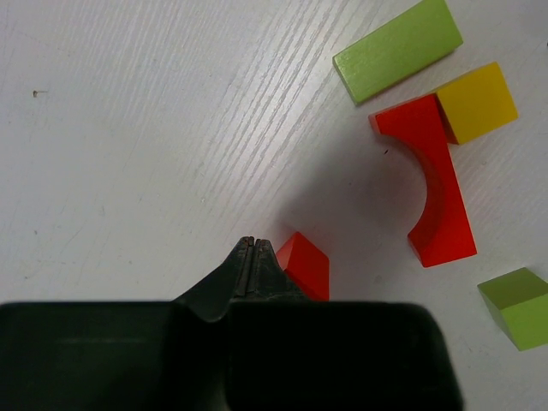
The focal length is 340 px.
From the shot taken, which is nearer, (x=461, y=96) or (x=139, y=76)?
(x=461, y=96)

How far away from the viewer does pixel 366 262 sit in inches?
7.36

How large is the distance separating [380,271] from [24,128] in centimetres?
22.7

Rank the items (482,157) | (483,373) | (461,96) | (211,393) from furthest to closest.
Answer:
(483,373) > (482,157) > (461,96) > (211,393)

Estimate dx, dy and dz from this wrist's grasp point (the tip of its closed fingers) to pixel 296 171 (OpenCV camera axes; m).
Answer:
(0.021, -0.037, 0.031)

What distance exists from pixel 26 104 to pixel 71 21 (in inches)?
2.22

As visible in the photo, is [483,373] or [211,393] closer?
[211,393]

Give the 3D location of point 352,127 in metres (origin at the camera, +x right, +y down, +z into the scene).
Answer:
(0.043, -0.041, 0.170)

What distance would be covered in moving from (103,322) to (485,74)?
15.9cm

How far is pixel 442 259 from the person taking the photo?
0.15m

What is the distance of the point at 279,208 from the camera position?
0.19 meters

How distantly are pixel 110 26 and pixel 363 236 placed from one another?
177 mm

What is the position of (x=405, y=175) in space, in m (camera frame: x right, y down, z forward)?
(0.071, -0.017, 0.171)

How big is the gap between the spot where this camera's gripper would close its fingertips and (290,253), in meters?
0.02

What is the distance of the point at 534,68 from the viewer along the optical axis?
0.492 feet

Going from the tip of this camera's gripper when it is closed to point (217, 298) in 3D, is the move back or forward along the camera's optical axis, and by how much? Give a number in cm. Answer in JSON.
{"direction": "back", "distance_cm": 6.8}

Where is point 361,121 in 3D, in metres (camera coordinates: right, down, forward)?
(0.047, -0.044, 0.168)

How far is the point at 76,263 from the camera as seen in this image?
22.1cm

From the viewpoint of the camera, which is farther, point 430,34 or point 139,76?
point 139,76

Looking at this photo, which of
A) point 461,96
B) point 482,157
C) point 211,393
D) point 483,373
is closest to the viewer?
point 211,393

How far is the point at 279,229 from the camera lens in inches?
7.50

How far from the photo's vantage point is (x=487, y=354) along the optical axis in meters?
0.19

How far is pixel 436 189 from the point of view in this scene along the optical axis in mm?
157

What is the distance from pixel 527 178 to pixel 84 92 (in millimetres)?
238

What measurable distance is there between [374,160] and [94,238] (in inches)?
6.92

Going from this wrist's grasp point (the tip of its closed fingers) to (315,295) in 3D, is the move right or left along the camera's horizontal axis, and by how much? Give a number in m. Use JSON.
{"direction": "right", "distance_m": 0.027}

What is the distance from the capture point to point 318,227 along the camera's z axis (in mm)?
186
